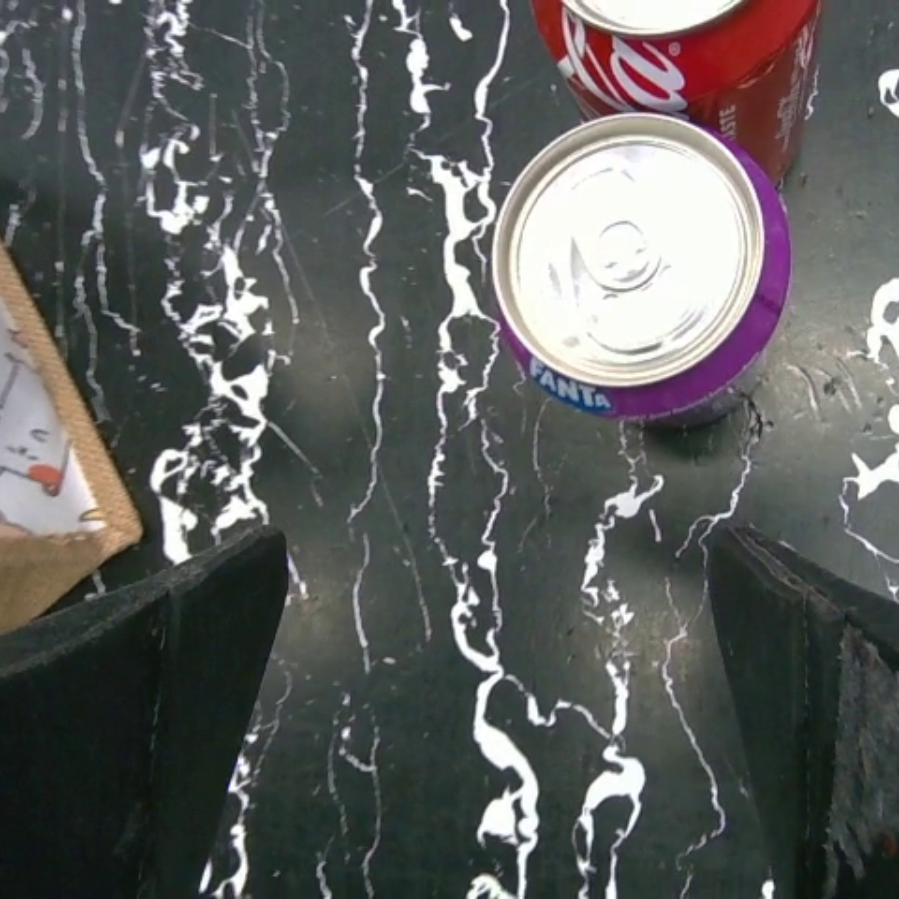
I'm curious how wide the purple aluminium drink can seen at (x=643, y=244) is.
Approximately 6.0 centimeters.
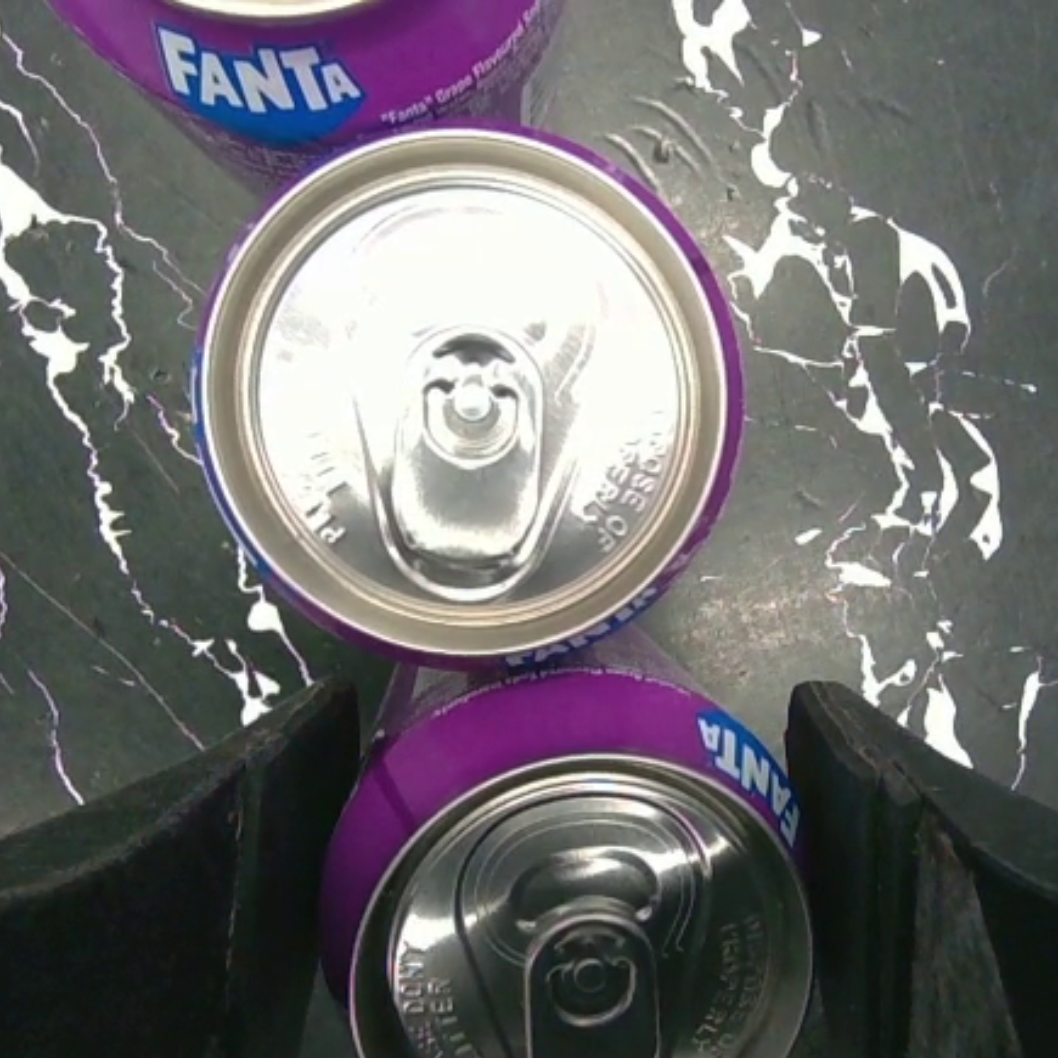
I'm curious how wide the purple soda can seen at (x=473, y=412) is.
Approximately 5.7 centimeters.
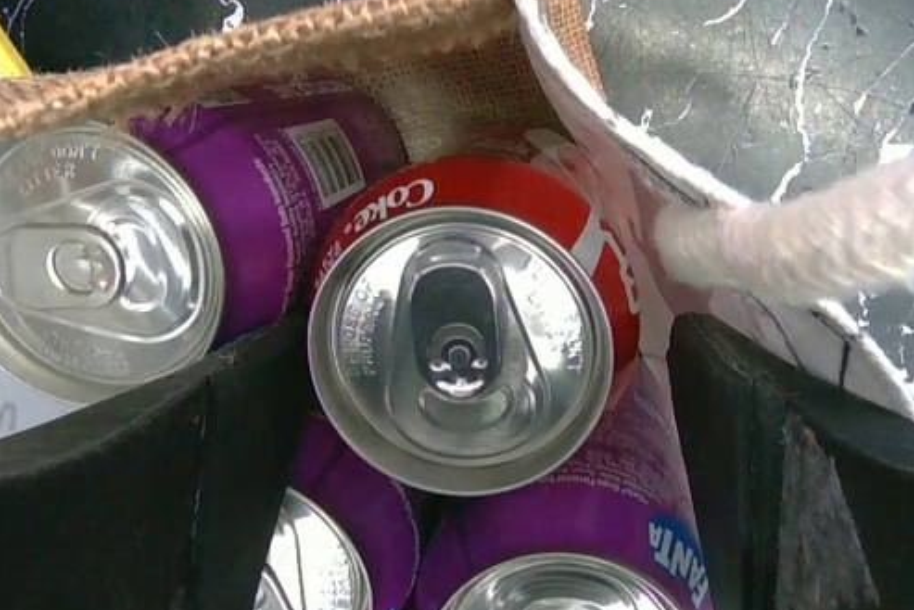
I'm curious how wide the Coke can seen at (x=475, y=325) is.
Approximately 6.2 centimeters.
